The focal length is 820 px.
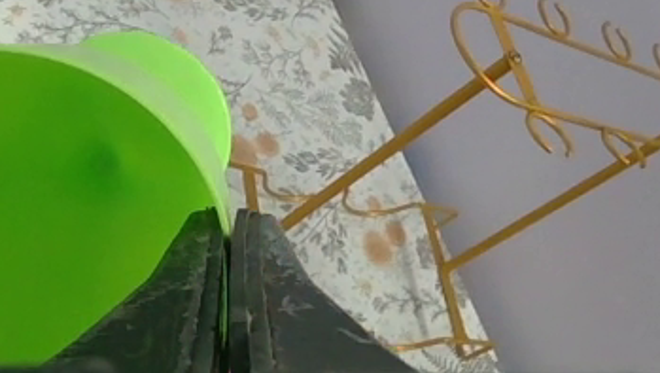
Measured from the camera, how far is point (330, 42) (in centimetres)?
99.3

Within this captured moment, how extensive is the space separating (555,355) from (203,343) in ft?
2.86

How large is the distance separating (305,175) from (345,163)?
0.07 metres

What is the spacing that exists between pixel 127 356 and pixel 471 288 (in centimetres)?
90.3

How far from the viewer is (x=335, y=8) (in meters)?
1.04

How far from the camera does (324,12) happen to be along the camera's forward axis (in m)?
1.01

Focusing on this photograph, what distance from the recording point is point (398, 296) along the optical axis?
865mm

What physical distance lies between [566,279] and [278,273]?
82.4cm

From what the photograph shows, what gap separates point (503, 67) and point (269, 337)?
467 millimetres

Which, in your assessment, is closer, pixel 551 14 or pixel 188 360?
pixel 188 360

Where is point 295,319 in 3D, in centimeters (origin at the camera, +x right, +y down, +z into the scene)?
(-0.4, 1.5, 9.3)

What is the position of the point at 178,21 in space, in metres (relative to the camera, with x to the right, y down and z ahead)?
(-0.161, -0.173, 0.837)

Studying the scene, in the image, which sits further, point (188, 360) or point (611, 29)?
point (611, 29)

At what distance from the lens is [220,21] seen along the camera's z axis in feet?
2.88

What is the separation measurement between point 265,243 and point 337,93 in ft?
2.76

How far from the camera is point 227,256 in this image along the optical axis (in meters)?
0.12

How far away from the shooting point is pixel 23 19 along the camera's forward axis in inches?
27.89

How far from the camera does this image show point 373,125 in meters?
0.97

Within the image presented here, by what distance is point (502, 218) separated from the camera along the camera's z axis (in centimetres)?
93.5

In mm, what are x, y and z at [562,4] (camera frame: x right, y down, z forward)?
(240, -190, 862)
